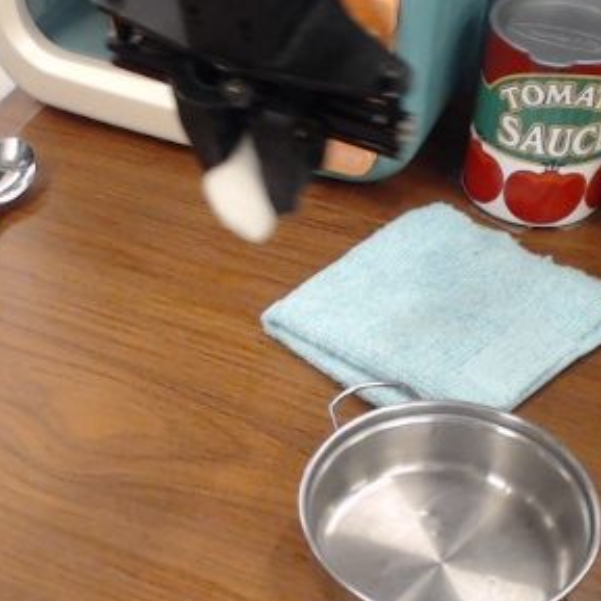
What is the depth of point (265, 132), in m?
0.37
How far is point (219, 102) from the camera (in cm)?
37.9
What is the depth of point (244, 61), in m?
0.35
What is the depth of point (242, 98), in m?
0.38
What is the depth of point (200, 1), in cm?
33.9
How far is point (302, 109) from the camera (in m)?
0.36
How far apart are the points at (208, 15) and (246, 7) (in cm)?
1.5
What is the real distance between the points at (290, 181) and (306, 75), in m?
0.04
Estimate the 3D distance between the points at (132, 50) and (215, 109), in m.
0.03
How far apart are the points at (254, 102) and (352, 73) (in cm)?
4.0
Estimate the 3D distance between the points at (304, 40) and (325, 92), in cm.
1.9
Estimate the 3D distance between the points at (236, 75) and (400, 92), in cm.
4.7
